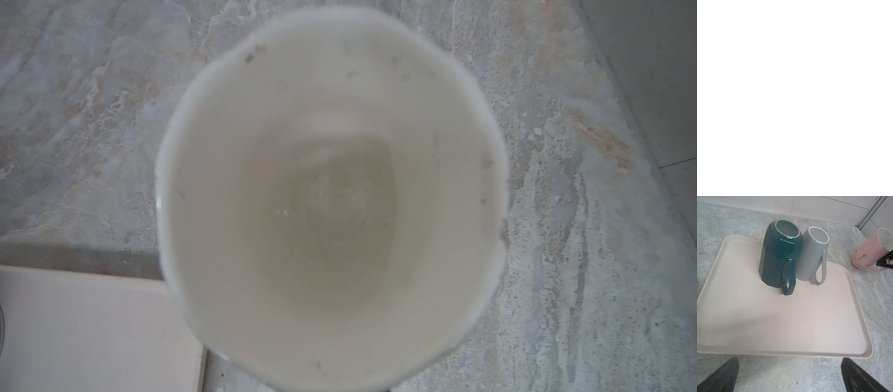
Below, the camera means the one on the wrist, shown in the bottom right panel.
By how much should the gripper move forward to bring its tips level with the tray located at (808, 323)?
14.0 cm
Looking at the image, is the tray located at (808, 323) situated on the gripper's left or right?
right
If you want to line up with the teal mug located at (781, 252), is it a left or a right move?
left
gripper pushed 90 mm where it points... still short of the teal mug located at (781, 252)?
yep
